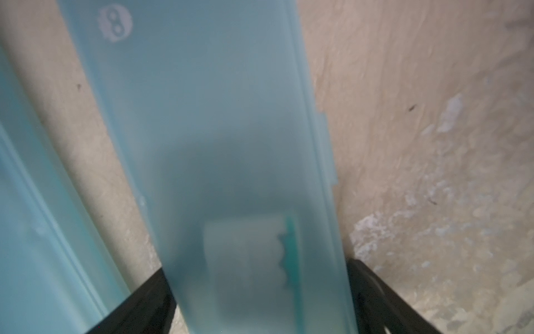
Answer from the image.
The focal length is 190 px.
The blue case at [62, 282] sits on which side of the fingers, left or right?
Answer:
Left.
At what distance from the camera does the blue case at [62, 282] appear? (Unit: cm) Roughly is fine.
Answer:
8 cm.
